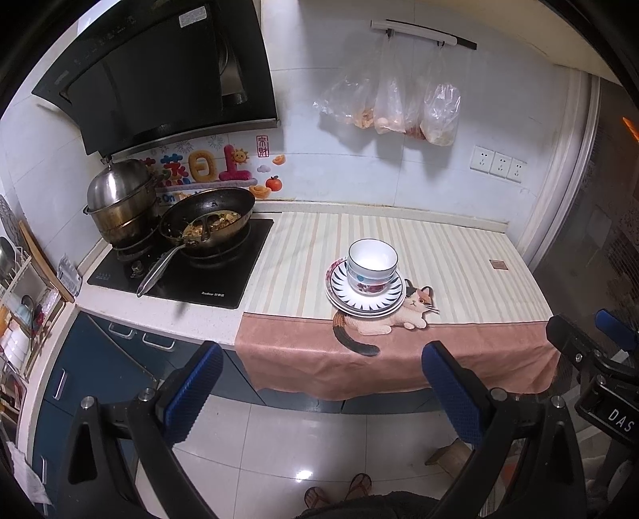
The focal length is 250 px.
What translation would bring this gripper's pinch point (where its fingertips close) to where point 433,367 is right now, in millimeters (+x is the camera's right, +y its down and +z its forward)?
(51, 10, -35)

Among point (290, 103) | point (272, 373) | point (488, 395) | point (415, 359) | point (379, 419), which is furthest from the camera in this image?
point (379, 419)

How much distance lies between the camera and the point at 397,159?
729 mm

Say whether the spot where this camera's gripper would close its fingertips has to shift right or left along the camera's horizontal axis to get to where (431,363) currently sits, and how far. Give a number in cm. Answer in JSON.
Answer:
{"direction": "right", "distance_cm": 5.1}

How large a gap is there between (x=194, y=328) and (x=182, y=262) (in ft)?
0.874

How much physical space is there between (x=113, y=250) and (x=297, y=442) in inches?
47.08

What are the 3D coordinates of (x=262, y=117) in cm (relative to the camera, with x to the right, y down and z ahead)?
(-16.9, -44.0, 58.8)

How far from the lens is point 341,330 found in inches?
21.05

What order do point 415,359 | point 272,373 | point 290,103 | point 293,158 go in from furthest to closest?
point 293,158
point 290,103
point 272,373
point 415,359

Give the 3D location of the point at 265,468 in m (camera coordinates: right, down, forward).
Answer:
(-0.258, 0.926, 0.833)

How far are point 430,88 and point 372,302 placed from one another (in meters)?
0.601

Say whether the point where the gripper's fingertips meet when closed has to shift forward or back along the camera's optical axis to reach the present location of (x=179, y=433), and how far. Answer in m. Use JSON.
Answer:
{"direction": "back", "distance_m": 0.069}

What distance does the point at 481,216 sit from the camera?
0.829 meters

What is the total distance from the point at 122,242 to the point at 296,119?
74.4cm

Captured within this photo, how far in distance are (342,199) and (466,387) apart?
2.788 ft

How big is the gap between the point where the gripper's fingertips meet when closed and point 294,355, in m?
0.407

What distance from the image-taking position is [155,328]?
0.518m

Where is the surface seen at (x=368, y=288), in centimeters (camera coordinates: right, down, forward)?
(10.6, 4.2, 54.0)

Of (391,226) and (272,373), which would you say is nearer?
(272,373)

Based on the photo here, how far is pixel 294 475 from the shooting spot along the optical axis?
2.676 ft

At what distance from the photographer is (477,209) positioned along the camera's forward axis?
0.811 meters

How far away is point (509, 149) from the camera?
604 millimetres

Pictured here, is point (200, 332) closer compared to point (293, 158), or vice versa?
point (200, 332)

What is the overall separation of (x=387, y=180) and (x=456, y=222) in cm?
33.9

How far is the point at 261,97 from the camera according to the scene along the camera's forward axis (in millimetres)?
529

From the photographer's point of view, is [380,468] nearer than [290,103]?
No

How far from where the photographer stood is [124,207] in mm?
593
